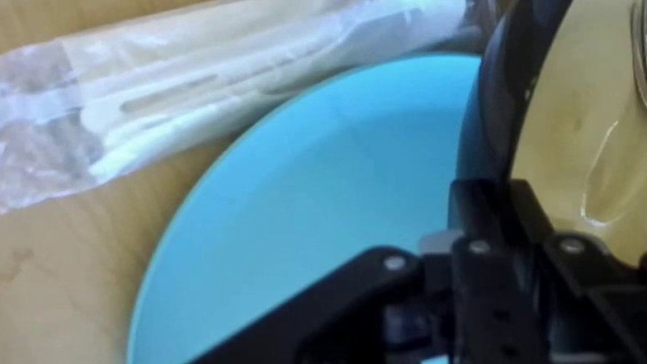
**What's the camera's distance to the wrapped cutlery packet located at <258, 62>?
Options: 112 mm | 54 mm | 231 mm**
231 mm

**is point <434, 150> nearer to camera compared to point <25, 35>
Options: Yes | No**
No

**In terms of depth, which comes first from the camera: the blue plate located at <308, 184> or point <100, 119>?
Options: the blue plate located at <308, 184> | point <100, 119>**
point <100, 119>

**What's the z-distance of point <283, 206> from the camera?
Options: 259 mm | 79 mm | 143 mm**
259 mm

